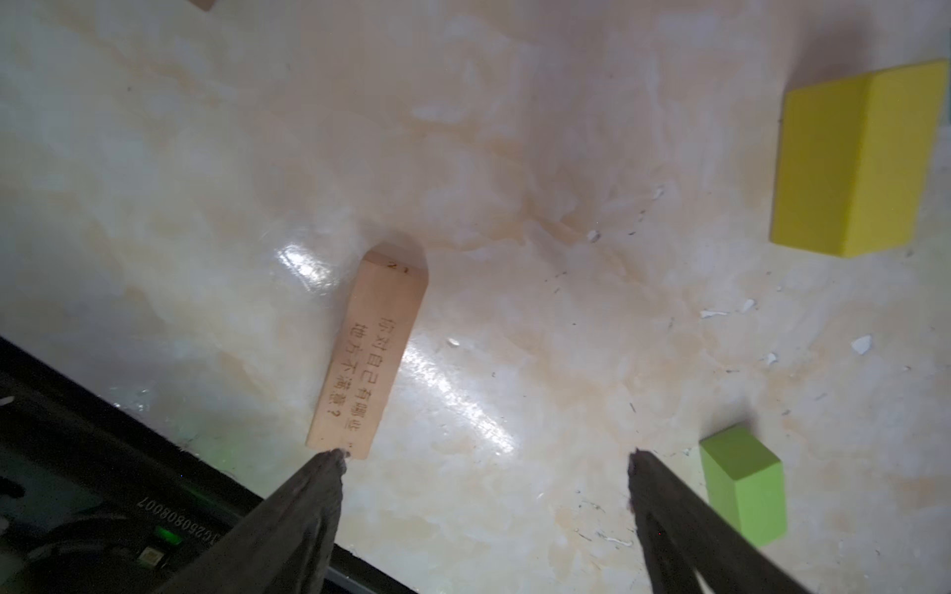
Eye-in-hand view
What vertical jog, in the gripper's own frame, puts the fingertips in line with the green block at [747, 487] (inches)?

Move the gripper 2.4 inches down.

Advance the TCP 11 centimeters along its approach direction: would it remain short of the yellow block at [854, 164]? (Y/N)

N.

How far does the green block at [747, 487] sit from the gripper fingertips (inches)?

approx 5.6 inches

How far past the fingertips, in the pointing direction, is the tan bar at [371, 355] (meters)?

The tan bar at [371, 355] is 0.036 meters ahead.

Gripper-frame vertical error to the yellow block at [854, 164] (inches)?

Move 2.8 inches up.

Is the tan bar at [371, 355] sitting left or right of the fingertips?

Left, judging by the image.

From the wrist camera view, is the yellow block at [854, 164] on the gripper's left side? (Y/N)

N.

